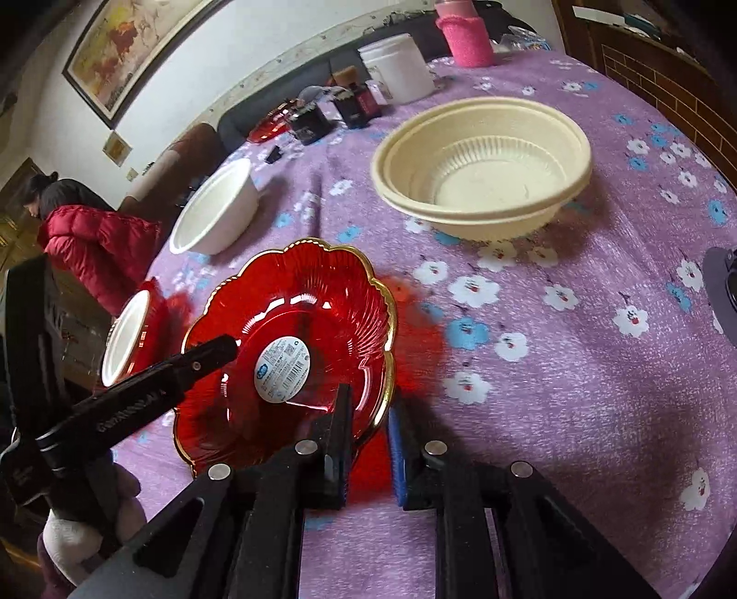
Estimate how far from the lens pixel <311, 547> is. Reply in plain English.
I'd estimate 11 cm.
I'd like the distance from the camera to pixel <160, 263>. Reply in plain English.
It's 44 cm away.
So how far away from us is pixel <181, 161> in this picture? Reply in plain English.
Pixel <181, 161> sits about 121 cm away.
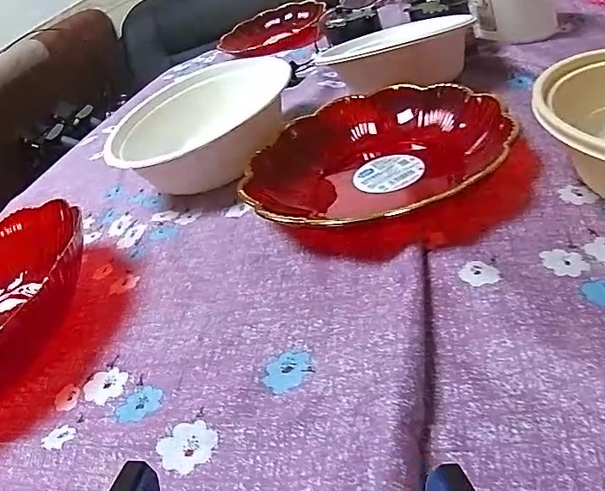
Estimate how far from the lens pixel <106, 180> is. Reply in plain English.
I'd estimate 48 cm.
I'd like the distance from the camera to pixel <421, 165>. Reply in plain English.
It's 31 cm away.
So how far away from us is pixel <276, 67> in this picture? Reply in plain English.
Pixel <276, 67> sits about 39 cm away.
